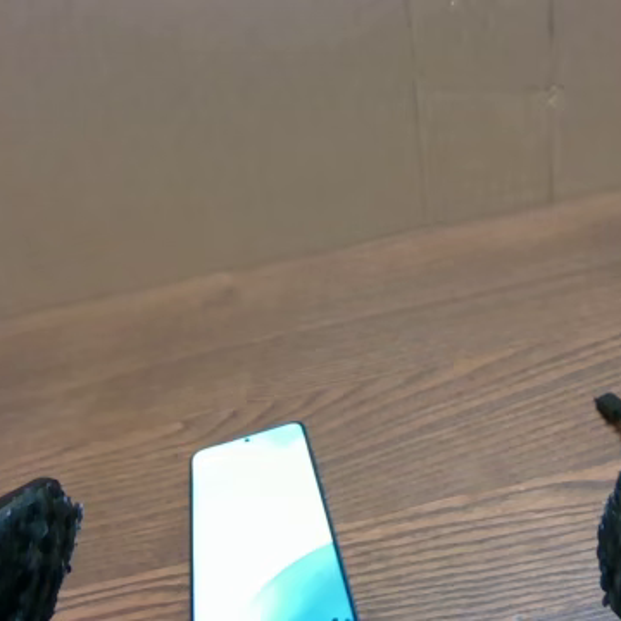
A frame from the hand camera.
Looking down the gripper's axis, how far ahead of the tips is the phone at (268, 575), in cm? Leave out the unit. 11.8
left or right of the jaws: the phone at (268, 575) left
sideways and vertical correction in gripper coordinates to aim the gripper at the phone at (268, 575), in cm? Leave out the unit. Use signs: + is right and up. -3.7, -16.4
